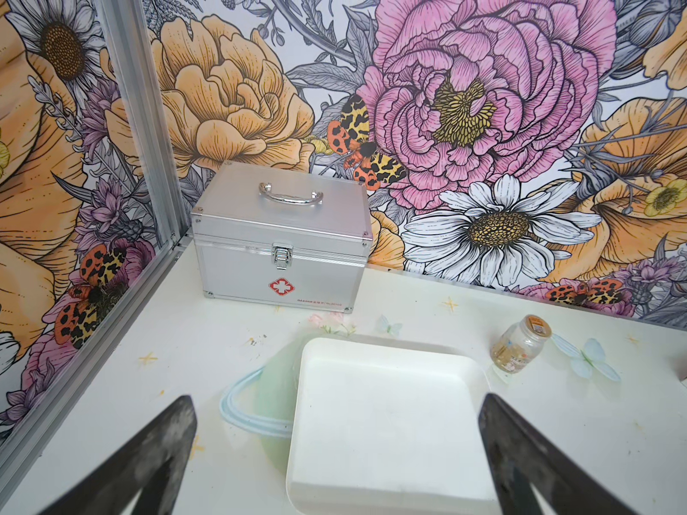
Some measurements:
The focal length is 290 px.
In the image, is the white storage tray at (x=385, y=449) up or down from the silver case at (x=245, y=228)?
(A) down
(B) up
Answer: A
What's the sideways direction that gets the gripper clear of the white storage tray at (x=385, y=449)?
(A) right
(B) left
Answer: B
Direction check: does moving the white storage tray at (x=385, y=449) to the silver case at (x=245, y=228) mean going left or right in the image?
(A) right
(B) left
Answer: B
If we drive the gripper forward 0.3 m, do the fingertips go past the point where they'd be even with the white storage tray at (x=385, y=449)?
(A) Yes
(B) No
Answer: A
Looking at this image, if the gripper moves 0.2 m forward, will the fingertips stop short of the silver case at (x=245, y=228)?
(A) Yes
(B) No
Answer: A
